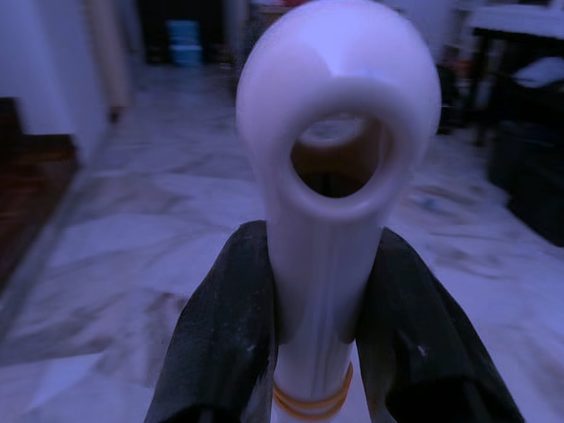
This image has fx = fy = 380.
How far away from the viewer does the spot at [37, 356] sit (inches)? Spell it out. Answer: thirty-seven inches
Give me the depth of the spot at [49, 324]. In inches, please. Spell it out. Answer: forty inches
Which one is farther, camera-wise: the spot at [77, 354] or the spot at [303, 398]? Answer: the spot at [77, 354]
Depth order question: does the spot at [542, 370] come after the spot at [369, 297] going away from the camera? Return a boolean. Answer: true
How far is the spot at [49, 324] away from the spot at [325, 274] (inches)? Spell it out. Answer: forty-six inches
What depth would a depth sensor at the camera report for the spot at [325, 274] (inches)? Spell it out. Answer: three inches
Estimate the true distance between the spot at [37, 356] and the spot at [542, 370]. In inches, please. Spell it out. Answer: forty-nine inches
